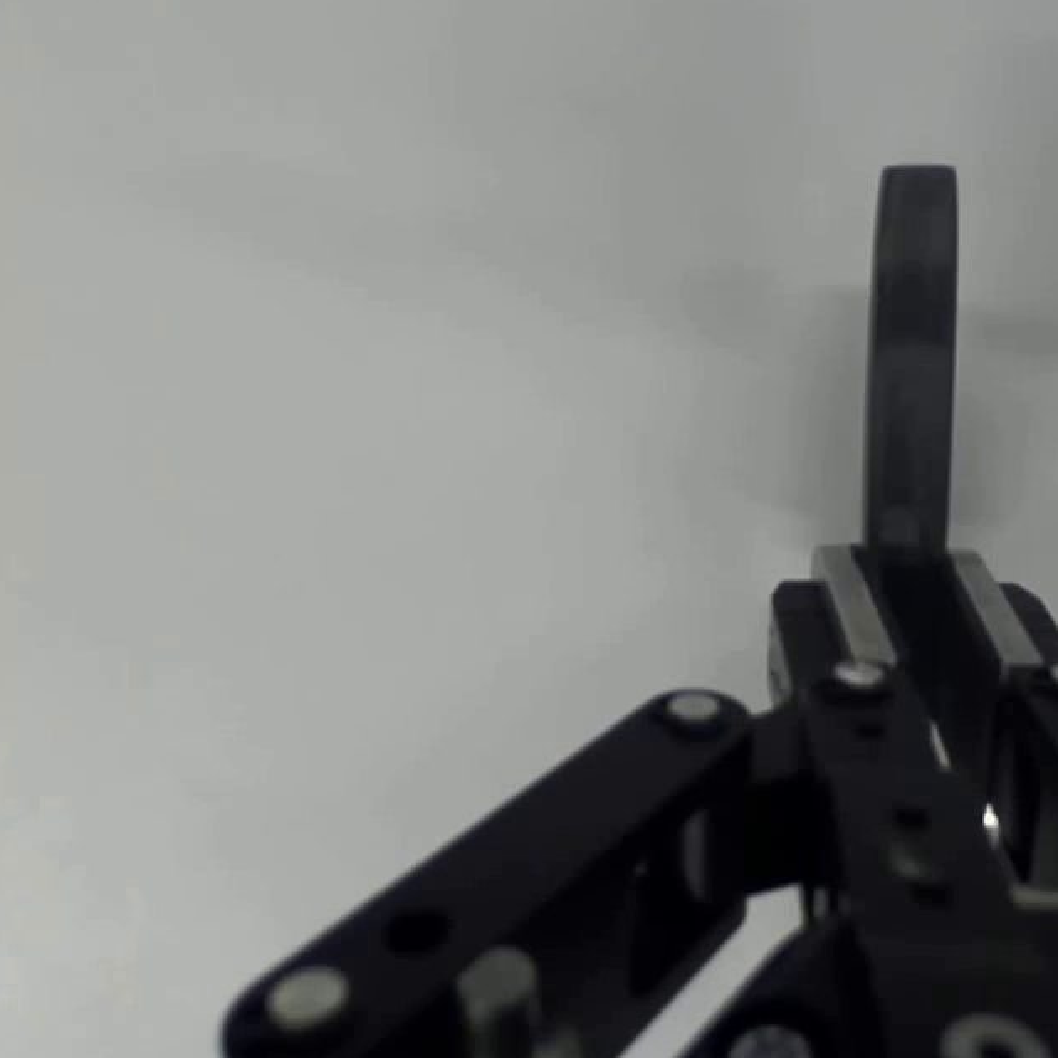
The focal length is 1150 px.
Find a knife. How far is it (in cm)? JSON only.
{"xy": [912, 361], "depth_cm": 16.0}
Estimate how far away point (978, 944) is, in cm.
7.9
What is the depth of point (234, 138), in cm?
17.7
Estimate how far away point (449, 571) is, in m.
0.19
